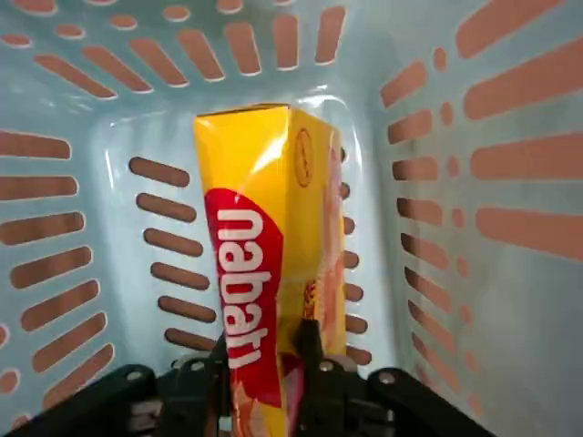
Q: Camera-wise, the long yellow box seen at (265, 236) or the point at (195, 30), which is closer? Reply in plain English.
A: The nearer one is the long yellow box seen at (265, 236).
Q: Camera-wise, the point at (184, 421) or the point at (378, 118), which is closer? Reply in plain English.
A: The nearer one is the point at (184, 421).
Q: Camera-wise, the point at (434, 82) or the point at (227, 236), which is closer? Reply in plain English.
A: The nearer one is the point at (227, 236).
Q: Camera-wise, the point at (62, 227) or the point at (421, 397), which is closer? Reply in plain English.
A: The nearer one is the point at (421, 397).
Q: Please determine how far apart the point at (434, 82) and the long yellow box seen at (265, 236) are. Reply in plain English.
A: That's roughly 9.1 cm.
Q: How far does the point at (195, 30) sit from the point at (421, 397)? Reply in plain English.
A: Roughly 14.8 cm in a straight line.
